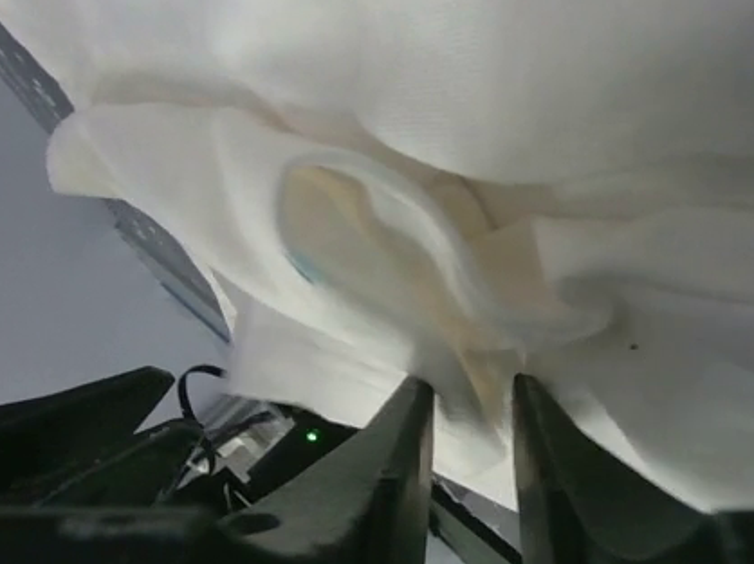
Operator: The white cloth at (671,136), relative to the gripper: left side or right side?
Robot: right
